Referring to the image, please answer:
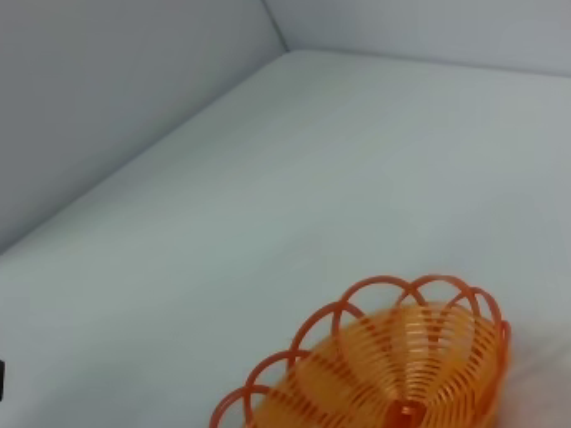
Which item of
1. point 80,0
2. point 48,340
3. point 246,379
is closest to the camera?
point 246,379

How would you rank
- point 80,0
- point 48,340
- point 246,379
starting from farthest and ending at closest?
point 80,0
point 48,340
point 246,379

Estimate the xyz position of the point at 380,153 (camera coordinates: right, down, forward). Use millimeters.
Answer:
(67, -43, 721)

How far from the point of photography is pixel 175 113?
3.185 ft

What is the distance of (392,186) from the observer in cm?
67.4

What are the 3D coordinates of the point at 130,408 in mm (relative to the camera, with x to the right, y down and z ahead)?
(-93, 117, 592)

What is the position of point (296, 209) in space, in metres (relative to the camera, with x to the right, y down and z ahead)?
(0.008, -0.003, 0.710)

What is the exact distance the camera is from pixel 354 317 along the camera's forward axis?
1.845 ft

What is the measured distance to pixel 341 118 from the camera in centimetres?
80.4

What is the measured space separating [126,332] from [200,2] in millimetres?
402

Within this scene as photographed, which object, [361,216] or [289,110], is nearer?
[361,216]

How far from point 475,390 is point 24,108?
58.9cm

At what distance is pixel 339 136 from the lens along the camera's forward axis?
2.555ft

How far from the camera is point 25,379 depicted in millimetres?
684

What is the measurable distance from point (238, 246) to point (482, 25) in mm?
231

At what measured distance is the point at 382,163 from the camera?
0.71m

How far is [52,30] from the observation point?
895 millimetres

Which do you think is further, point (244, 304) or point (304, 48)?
point (304, 48)

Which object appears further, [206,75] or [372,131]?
[206,75]

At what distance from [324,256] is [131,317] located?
0.15 meters

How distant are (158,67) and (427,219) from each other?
41.8cm

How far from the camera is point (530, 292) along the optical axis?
0.52 m

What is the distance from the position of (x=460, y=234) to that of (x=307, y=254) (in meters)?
0.11
